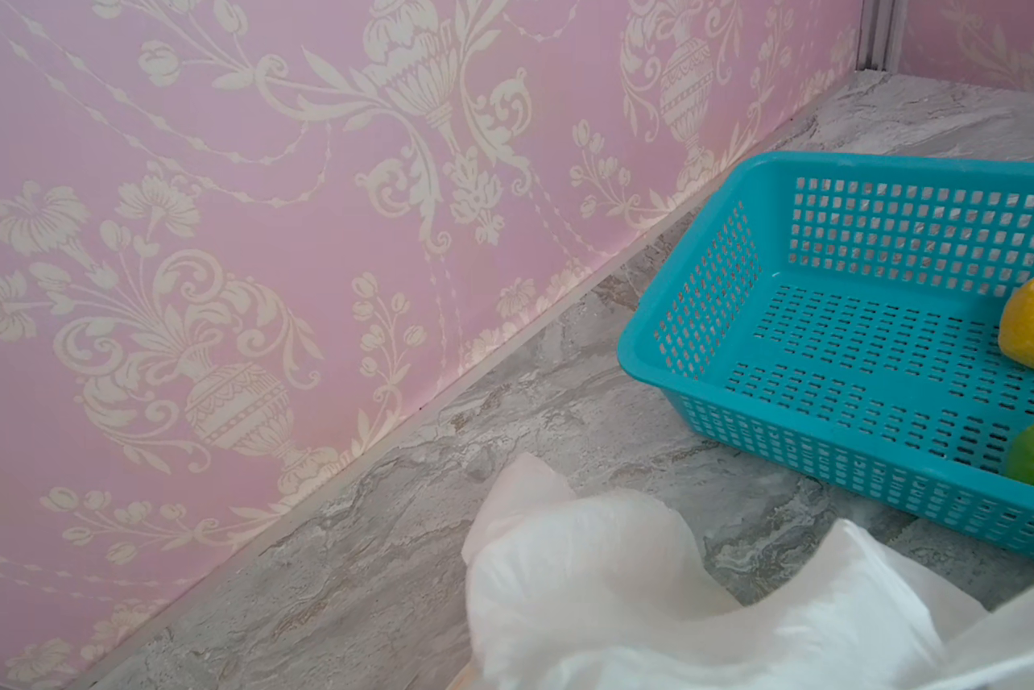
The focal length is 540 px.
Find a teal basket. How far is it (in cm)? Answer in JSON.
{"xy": [810, 331], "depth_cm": 50.1}
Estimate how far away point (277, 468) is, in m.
0.55
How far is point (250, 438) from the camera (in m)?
0.52
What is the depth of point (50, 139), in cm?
34.7
